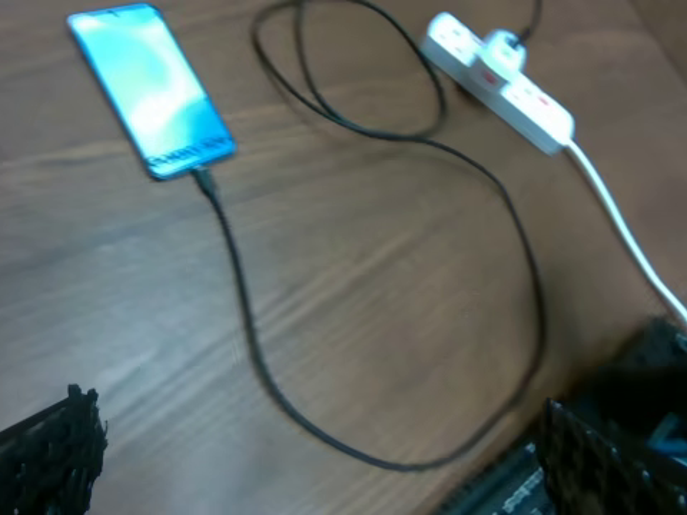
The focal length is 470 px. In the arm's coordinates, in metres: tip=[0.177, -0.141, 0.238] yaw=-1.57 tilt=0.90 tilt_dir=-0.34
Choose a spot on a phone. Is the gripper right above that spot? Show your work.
Phone: at (178, 133)
Spot straight below the gripper: (178, 434)
Offset right in the picture ≈ -0.027 m
Offset up in the picture ≈ 0.226 m
Picture right, in the arm's axes = (cos(yaw), sin(yaw)) = (cos(-1.57), sin(-1.57)) = (0.001, -1.000)
Picture up, in the arm's axes = (-sin(yaw), cos(yaw)) = (1.000, 0.001)
Move = offset right · picture right + offset up · picture up = -0.027 · (0.001, -1.000) + 0.226 · (1.000, 0.001) = (0.226, 0.027) m
Goal = tip + move = (0.177, -0.141) + (0.226, 0.027) = (0.403, -0.114) m
Distance to move = √(0.226² + 0.027²) = 0.228 m
Lined up (within 0.02 m)? 0.228 ≥ 0.02, so no
